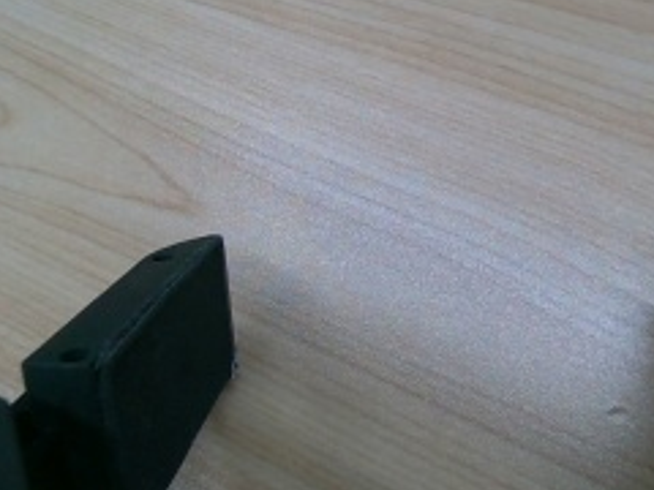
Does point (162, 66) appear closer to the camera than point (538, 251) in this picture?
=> No
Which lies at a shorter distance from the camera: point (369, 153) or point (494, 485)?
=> Point (494, 485)
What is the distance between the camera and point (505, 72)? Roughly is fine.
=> 13 cm
